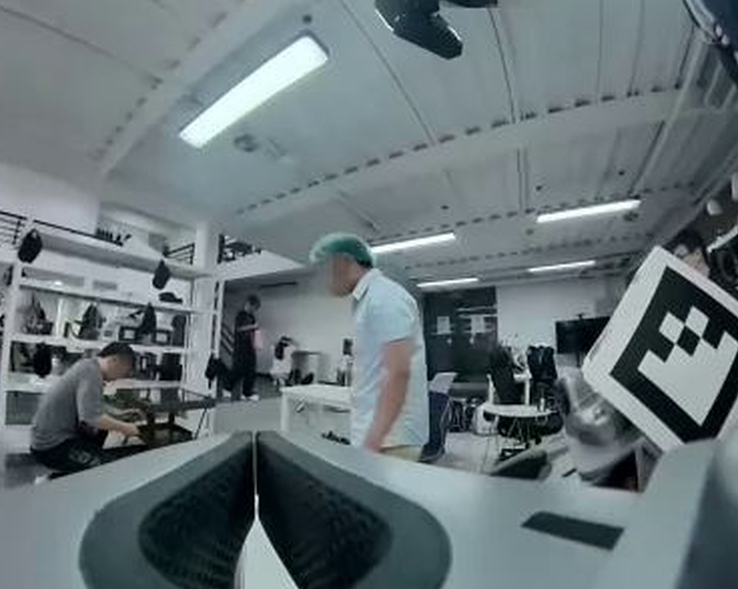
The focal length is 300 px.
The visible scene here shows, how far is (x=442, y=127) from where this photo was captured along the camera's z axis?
8.198 feet

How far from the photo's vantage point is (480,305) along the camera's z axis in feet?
20.200

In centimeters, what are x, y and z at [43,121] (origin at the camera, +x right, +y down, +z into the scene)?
(-258.3, -154.7, 132.5)

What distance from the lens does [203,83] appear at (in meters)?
1.618

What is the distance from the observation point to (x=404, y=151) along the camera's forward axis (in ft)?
9.219

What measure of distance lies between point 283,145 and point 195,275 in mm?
1692

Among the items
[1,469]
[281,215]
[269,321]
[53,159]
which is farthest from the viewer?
[269,321]

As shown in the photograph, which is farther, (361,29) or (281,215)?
(281,215)

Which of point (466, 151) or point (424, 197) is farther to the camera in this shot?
point (424, 197)

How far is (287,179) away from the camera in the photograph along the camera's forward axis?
3089mm

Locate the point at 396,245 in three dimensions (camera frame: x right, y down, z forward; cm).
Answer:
(36.8, -64.3, 412.7)

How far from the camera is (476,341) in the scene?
6098 millimetres

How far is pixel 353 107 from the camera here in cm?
215.5

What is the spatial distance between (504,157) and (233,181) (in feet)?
9.245

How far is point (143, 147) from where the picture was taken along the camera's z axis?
208.7 cm

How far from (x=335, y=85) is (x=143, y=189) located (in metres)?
2.390

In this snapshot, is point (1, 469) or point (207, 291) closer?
point (1, 469)

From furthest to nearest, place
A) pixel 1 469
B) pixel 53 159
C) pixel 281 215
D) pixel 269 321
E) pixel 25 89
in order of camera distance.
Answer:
1. pixel 269 321
2. pixel 281 215
3. pixel 53 159
4. pixel 25 89
5. pixel 1 469

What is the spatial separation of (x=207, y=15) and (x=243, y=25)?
26.4 cm

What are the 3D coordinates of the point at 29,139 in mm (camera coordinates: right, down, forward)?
(-2970, -1520, 1407)

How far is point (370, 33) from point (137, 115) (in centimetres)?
180.0

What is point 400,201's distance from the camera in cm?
378.9

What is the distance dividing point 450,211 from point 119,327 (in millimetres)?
4083
